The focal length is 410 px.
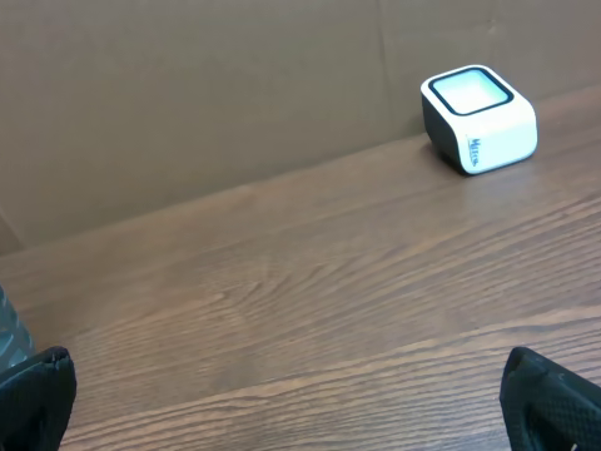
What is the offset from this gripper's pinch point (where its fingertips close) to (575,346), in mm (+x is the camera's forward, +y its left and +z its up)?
(172, -182, -44)

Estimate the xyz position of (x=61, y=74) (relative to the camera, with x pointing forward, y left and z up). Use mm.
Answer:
(530, 322, 204)

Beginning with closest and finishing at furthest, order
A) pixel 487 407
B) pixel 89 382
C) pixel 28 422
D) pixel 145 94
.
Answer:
1. pixel 28 422
2. pixel 487 407
3. pixel 89 382
4. pixel 145 94

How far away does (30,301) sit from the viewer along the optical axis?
49.0 cm

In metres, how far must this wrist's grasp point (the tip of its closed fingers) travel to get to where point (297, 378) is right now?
0.22

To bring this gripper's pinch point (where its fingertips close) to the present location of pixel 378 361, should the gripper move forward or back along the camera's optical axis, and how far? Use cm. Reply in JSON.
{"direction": "forward", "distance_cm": 19.9}

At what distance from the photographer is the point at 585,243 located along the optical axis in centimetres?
34.0

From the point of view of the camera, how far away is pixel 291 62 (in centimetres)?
54.8

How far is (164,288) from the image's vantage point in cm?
43.9

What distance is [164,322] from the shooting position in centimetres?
39.1

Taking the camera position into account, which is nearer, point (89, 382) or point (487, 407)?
point (487, 407)

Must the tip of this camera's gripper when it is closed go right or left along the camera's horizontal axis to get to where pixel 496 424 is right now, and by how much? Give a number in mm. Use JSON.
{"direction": "right", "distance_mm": 118}

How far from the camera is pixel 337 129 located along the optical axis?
59.9 centimetres

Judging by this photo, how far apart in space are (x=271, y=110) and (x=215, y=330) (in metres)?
0.34

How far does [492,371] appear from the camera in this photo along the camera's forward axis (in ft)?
0.87

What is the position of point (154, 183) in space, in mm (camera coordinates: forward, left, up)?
(619, 227, 65)

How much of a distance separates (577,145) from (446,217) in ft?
0.62

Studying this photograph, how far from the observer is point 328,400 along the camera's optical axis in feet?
0.91

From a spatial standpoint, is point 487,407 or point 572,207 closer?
point 487,407

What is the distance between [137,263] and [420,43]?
1.538ft

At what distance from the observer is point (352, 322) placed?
331 millimetres

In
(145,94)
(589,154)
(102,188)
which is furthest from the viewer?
(102,188)

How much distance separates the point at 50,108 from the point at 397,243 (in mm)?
503

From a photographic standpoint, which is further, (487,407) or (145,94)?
(145,94)

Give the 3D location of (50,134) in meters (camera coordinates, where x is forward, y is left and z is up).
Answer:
(0.568, 0.362, 0.132)

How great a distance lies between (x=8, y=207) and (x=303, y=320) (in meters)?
0.55

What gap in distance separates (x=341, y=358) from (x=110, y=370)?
207 millimetres
